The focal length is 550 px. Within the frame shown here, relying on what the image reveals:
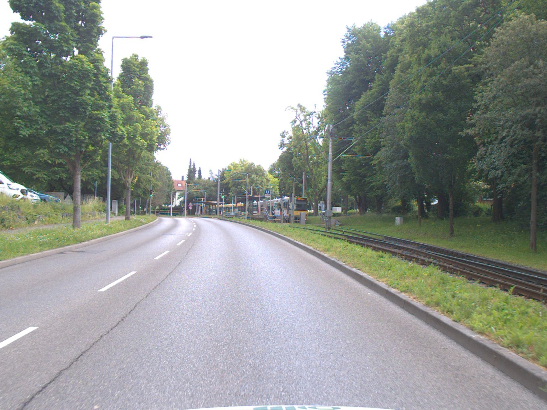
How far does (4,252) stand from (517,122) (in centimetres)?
2159

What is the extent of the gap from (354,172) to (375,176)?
142 inches

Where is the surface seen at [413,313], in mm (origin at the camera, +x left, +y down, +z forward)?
(-1981, 1455, 7823)

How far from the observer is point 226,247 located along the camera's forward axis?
2007 cm

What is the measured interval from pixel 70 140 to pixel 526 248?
19606 millimetres

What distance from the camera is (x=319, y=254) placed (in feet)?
54.8

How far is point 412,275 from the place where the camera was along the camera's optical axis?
35.1ft

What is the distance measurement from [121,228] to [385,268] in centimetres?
2015

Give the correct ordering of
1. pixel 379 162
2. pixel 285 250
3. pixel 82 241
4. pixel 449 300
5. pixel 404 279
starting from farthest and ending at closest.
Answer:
pixel 379 162, pixel 82 241, pixel 285 250, pixel 404 279, pixel 449 300

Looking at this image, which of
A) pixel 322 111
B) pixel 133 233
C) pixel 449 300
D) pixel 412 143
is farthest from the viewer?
pixel 322 111

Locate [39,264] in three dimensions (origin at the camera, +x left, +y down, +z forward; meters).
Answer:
(5.89, 1.44, 13.85)

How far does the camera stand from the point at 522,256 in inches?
822

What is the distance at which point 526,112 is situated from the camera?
21.8 metres

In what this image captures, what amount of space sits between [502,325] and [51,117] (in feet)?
66.0

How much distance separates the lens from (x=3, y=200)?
26.6m

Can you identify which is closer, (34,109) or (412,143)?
(34,109)

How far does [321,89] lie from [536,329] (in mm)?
64876

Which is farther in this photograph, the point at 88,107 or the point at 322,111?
the point at 322,111

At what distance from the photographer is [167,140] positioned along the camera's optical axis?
38757 millimetres

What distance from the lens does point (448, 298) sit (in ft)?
25.2

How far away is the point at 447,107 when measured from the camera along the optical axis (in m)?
31.7

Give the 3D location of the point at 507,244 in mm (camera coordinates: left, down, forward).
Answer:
(-11136, 1776, 26367)

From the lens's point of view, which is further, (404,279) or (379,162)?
(379,162)
